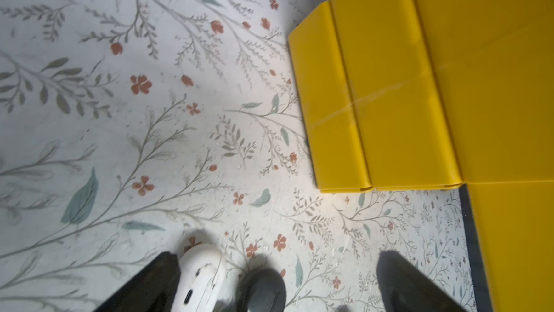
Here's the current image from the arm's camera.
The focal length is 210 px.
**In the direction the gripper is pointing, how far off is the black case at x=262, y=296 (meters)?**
0.048 m

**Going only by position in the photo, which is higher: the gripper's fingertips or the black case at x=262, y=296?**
The gripper's fingertips

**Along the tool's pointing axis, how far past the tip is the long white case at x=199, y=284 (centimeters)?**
3.3 cm

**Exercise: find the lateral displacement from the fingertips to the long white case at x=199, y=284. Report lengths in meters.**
0.056 m left

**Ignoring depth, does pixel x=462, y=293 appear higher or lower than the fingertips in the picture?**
Lower

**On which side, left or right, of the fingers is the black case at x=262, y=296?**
Left

